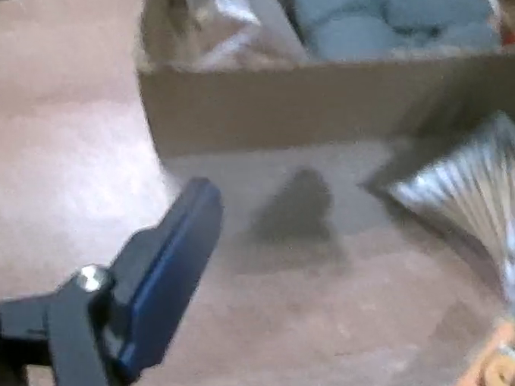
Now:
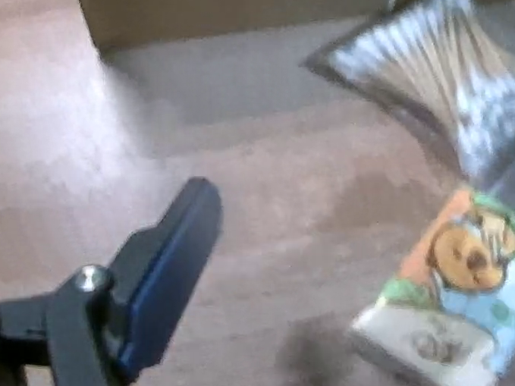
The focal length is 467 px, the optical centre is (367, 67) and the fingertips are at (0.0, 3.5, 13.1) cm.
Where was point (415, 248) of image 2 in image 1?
[468, 372]
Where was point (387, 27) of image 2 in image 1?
[446, 163]
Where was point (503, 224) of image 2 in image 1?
out of view
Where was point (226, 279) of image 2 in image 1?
out of view
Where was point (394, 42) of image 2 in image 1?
[452, 178]
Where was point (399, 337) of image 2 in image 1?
out of view
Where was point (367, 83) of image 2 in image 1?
[426, 214]
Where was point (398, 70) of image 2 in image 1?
[455, 205]
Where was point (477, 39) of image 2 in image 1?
out of view
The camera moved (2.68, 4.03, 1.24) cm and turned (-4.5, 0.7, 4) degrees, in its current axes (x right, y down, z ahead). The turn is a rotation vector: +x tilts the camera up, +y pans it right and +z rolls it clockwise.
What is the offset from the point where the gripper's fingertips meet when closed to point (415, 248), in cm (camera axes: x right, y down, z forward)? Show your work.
Same point in image 1: (468, 372)
Lens distortion: too large to triangulate
Depth ≈ 13.2 cm
Right of the camera ≈ 1.4 cm
Down from the camera ≈ 5.4 cm
Offset = (right, down, depth) − fingertips = (1.4, 5.4, 13.2) − (0.0, 3.5, 13.1) = (1.4, 1.9, 0.1) cm
Between the fingers? no
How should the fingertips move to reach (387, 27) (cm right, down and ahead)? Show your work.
Same point in image 1: (446, 163)
Lens distortion: small
Corrected for the turn = (446, 163) rotated by (4.5, -0.7, -4) degrees = (444, 120)
Parallax in y = 120 − 27 = 93 px
Pixels from centre = 120 − 67 = 53 px
Depth = (focal length × move down − pixels from centre × move ahead) / parallax = (467 × 4.03 − 53 × 1.24) / 93 = (1882.01 − 65.72) / 93 = 1816.29 / 93 = 19.5 cm
Right of the camera = (x − centre x) × depth / focal length = (387 − 367) × 19.5 / 467 = 0.8 cm
Down from the camera = (y − centre y) × depth / focal length = (27 − 67) × 19.5 / 467 = -1.7 cm
Offset = (right, down, depth) − fingertips = (0.8, -1.7, 19.5) − (0.0, 3.5, 13.1) = (0.8, -5.2, 6.4) cm
Between the fingers? no
